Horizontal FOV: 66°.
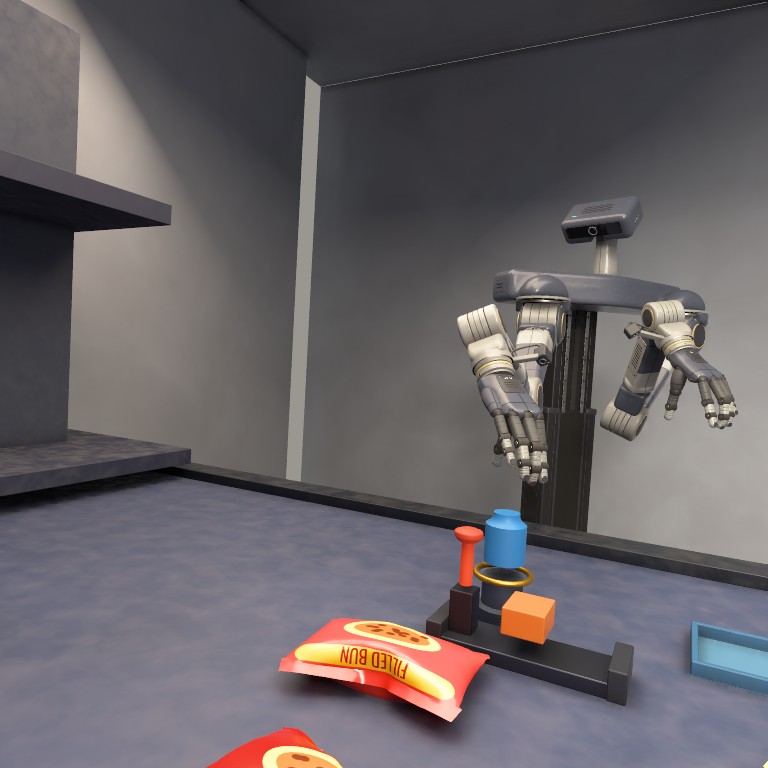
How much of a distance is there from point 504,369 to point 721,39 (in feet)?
7.522

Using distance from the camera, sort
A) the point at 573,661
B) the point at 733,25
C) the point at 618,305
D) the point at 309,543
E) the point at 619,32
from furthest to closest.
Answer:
1. the point at 619,32
2. the point at 733,25
3. the point at 618,305
4. the point at 309,543
5. the point at 573,661

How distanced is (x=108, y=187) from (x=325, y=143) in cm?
210.7

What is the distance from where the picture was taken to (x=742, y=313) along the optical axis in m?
2.331

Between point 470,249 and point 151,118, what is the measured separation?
1471 millimetres

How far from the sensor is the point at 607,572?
103.3 centimetres

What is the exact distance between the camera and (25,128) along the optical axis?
4.715 ft

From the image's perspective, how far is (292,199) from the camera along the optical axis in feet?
9.430

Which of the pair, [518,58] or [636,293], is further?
[518,58]

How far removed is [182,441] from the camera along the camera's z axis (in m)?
2.355

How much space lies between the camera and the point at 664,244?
245.5 cm

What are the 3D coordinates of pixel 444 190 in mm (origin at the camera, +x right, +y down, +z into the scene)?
(296, -946, 2898)

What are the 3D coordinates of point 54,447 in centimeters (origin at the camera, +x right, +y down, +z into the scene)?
(-82.8, 16.0, 149.0)

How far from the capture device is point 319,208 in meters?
3.233

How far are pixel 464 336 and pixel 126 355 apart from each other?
1.544 meters

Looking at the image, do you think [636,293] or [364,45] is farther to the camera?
[364,45]

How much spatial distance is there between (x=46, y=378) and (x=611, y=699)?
147.1cm

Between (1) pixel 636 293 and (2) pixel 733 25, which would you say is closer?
(1) pixel 636 293

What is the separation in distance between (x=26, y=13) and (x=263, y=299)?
143.7 cm

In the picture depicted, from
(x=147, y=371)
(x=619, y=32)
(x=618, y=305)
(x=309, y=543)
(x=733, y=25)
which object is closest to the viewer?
(x=309, y=543)

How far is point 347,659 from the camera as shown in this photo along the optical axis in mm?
615

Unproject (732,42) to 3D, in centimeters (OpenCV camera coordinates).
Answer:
(137.2, -134.5, 233.5)

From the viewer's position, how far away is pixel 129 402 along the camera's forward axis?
2119mm
